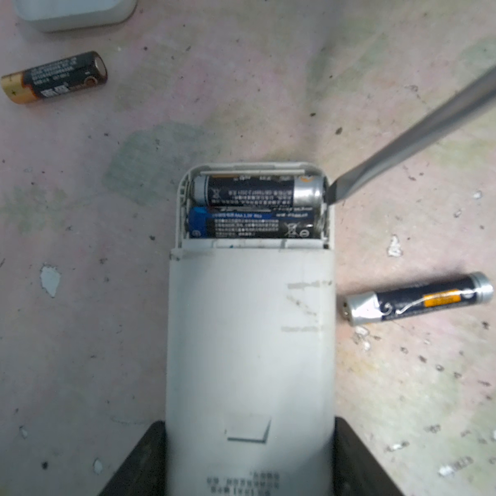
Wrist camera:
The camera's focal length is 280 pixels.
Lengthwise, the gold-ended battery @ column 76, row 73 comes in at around 0.045 m.
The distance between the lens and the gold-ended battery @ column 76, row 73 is 0.114 m.
